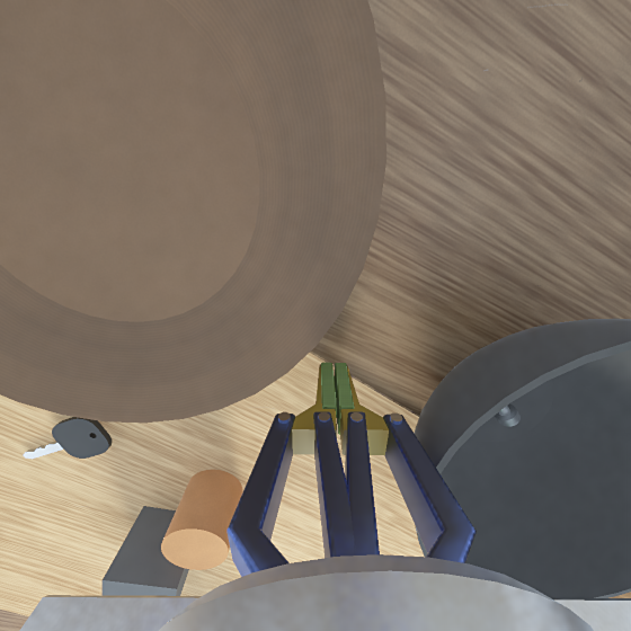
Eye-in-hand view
**Estimate depth: the surface at [434, 249]. A rough figure will do. Don't use digits.**
Thirteen centimetres.

**What's farther from the viewpoint: the plate at [179, 196] or the bowl at [547, 463]?**
The bowl.

**Need depth of the surface at [581, 216] from the camera. A rough figure will do. Don't use digits.**
Thirteen centimetres.

**Find which of the surface at [474, 132] and the cylinder at [203, 521] lies farther from the camera.**
The cylinder at [203, 521].

**Distance of the key at [76, 440] from the lens? A rough figure will do. Don't use digits.**
Sixteen centimetres.

**Distance of the cube at [145, 560] from the lens? A rough figure will do. Don't use digits.**
Sixteen centimetres.

**closer to camera: the surface at [71, 455] or the surface at [525, 136]?**
The surface at [525, 136].

